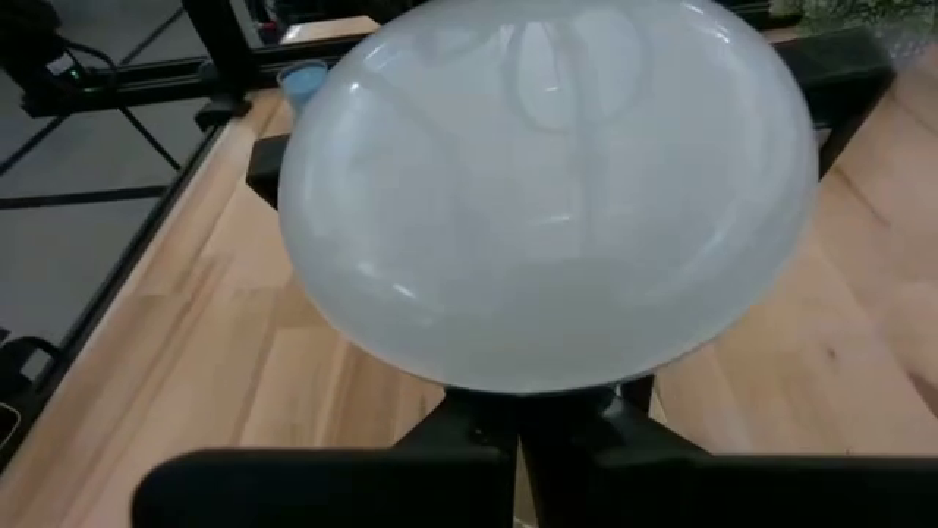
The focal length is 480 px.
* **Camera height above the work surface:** 237 mm
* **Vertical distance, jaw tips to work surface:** 143 mm
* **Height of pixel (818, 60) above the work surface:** 176 mm
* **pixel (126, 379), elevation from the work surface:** 0 mm
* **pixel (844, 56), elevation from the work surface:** 176 mm
